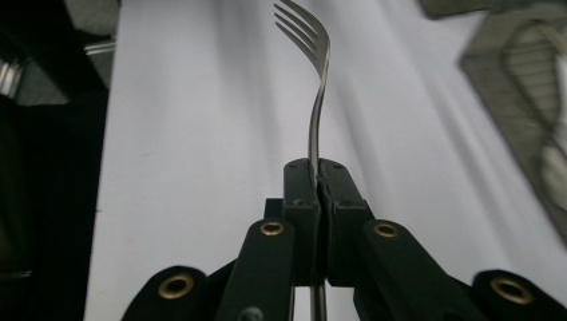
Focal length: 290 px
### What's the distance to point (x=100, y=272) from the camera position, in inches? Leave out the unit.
6.4

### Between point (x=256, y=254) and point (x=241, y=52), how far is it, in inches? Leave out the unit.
8.0

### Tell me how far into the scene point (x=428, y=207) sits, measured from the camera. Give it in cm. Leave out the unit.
17.0

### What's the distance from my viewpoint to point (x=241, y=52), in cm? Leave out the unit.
23.2

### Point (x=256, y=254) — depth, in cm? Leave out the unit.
6.1

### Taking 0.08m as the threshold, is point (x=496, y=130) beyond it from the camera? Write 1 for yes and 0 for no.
1

